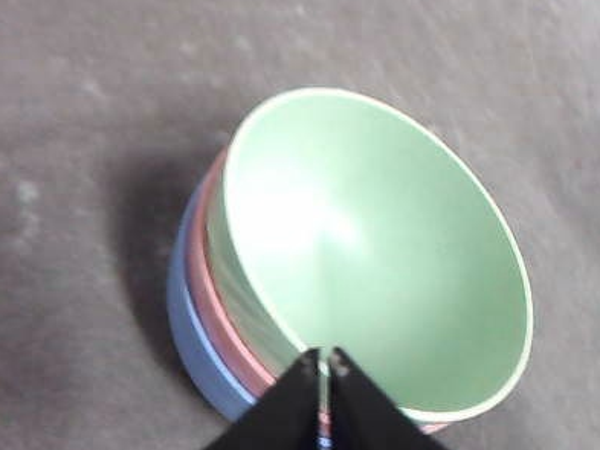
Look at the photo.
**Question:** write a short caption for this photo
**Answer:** a tilted stack of pastel bowls

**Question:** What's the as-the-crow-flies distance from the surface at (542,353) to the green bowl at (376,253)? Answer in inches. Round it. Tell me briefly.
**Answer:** Straight-line distance, the surface at (542,353) to the green bowl at (376,253): 7 in.

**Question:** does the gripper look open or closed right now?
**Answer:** closed, or nearly so

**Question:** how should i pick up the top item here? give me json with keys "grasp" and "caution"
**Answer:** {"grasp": "pinch the rim of the top bowl with one finger inside and one outside, then lift it straight out of the stack", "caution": "the bowls are nested, so make sure the ones underneath don't come along"}

